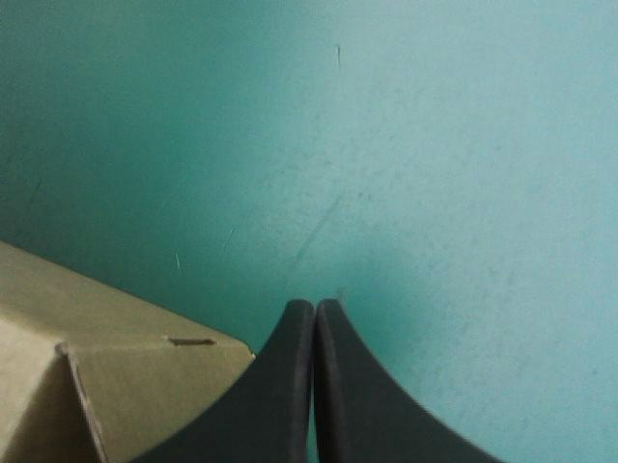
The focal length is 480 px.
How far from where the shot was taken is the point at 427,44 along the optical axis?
0.899 feet

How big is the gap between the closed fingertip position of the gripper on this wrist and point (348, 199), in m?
0.153

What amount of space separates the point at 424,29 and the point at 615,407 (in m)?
0.225

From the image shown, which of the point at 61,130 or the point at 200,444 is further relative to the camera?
the point at 61,130

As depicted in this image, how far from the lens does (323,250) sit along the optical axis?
0.879ft

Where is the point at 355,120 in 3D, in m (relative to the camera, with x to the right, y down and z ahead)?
(0.028, -0.051, 0.274)

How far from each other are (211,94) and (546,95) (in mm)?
189

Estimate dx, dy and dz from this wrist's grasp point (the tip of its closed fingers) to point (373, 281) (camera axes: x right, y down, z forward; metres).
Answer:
(0.035, 0.008, 0.141)

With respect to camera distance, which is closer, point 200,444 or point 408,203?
point 200,444

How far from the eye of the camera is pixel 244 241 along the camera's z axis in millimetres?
273

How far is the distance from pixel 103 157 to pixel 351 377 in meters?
0.251

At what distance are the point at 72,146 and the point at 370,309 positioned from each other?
7.95 inches

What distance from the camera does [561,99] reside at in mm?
263

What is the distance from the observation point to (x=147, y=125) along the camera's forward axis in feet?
0.944

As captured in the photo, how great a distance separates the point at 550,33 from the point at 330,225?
0.532ft

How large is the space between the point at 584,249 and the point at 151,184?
0.243 m

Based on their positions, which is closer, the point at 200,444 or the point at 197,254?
the point at 200,444

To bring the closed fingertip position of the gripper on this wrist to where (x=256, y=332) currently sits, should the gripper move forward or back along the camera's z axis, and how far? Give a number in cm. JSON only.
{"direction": "forward", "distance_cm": 14.5}

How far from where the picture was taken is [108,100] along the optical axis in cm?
29.2

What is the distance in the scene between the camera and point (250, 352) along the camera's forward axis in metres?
0.243

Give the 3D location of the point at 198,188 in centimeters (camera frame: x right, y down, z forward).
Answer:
(-6.4, -1.2, 28.0)

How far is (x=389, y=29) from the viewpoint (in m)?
0.278

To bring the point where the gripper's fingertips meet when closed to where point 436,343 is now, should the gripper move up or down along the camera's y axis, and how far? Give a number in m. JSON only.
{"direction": "down", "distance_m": 0.040}

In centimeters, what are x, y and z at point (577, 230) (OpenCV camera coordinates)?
(14.2, 1.1, 25.4)

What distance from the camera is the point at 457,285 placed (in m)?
0.258
